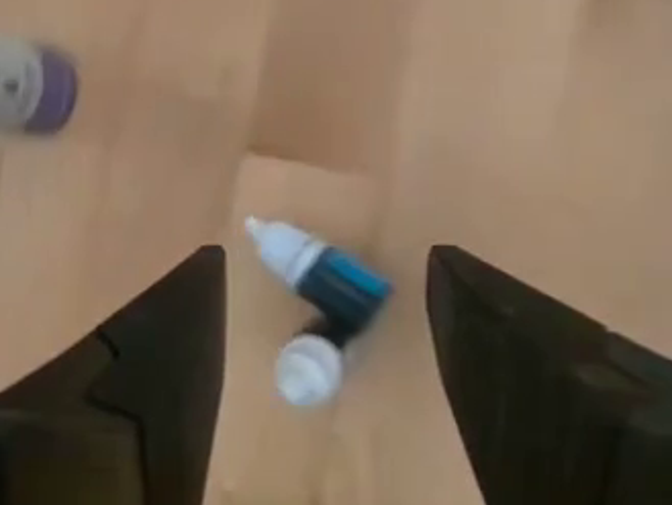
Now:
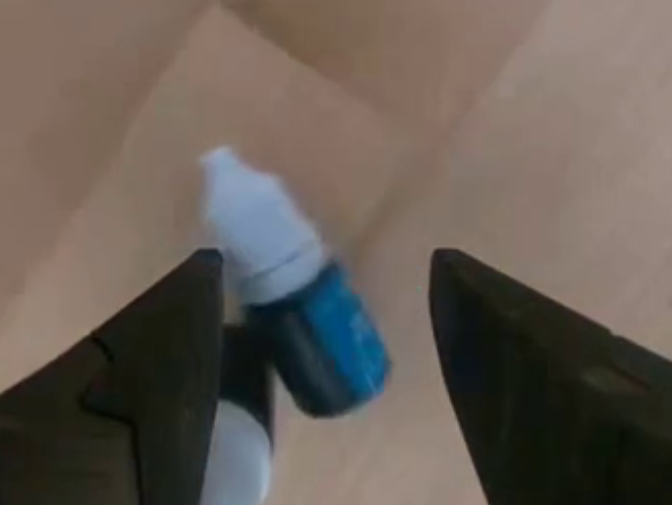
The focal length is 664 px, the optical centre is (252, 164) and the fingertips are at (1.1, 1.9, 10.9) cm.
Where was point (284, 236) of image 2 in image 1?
[294, 241]
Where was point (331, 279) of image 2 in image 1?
[329, 256]
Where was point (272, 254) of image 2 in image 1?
[291, 253]
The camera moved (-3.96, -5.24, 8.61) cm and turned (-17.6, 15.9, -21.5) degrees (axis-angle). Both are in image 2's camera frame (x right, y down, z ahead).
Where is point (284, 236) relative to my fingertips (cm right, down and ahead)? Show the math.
In image 1: (294, 241)
Lens distortion: small
With the camera's turn undone = (294, 241) rotated by (17.6, -15.9, 21.5) degrees = (117, 13)
Shift in y = 13 - 236 = -223 px
Pixels from centre = 13 - 164 = -151 px
Depth = (focal length * move down - pixels from centre * move ahead) / shift = (664 * (-5.24) - (-151) * 8.61) / (-223) = (-3479.36 - (-1300.11)) / (-223) = -2179.25 / (-223) = 9.8 cm
Right of the camera = (x - centre x) * depth / focal length = (284 - 252) * 9.8 / 664 = 0.5 cm
Down from the camera = (y - centre y) * depth / focal length = (236 - 164) * 9.8 / 664 = 1.1 cm
From the fingertips = (right, down, depth) - fingertips = (0.5, 1.1, 9.8) - (1.1, 1.9, 10.9) = (-0.6, -0.8, -1.1) cm
Would the fingertips close on that exact spot? maybe
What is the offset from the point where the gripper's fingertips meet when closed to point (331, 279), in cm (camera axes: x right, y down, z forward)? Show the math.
In image 1: (329, 256)
Lens distortion: small
With the camera's turn undone = (329, 256) rotated by (17.6, -15.9, 21.5) degrees = (145, 41)
Shift in y = 41 - 279 = -238 px
Pixels from centre = 41 - 164 = -123 px
Depth = (focal length * move down - pixels from centre * move ahead) / shift = (664 * (-5.24) - (-123) * 8.61) / (-238) = (-3479.36 - (-1059.03)) / (-238) = -2420.33 / (-238) = 10.2 cm
Right of the camera = (x - centre x) * depth / focal length = (331 - 252) * 10.2 / 664 = 1.2 cm
Down from the camera = (y - centre y) * depth / focal length = (279 - 164) * 10.2 / 664 = 1.8 cm
From the fingertips = (right, down, depth) - fingertips = (1.2, 1.8, 10.2) - (1.1, 1.9, 10.9) = (0.1, -0.1, -0.7) cm
Would the fingertips close on that exact spot? yes
